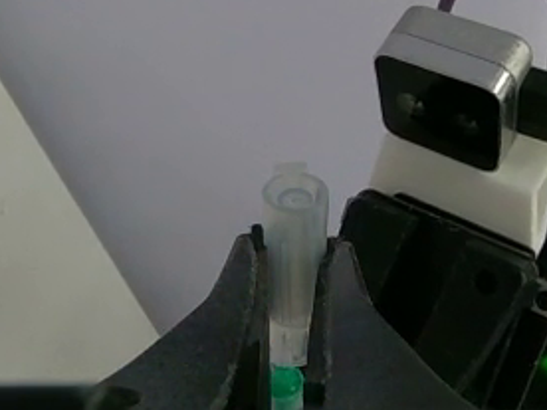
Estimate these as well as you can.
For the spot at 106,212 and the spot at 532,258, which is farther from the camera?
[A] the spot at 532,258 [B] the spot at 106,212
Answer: B
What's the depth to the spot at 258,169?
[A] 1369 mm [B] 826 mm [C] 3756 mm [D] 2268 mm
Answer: B
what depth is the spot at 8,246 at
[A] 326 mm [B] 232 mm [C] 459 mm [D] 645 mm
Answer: D
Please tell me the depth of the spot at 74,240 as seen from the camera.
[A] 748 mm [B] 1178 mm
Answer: A
